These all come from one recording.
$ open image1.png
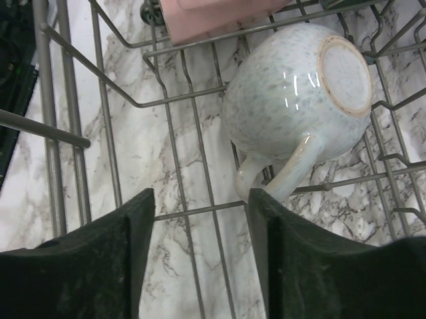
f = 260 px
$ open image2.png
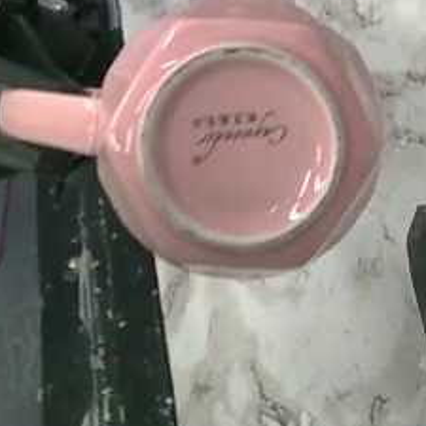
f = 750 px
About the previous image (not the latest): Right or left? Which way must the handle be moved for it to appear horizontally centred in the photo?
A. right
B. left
B. left
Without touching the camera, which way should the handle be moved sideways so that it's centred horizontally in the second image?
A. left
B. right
B. right
